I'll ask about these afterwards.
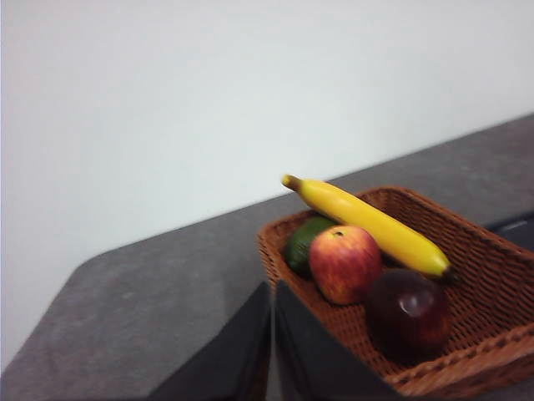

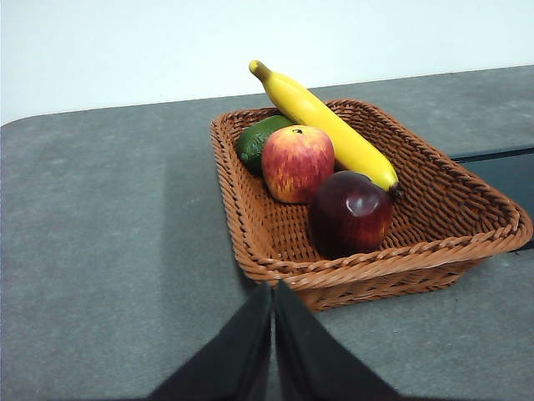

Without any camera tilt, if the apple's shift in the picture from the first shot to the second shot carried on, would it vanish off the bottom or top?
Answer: top
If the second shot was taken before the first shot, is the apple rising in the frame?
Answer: no
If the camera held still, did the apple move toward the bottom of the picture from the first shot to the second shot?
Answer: no
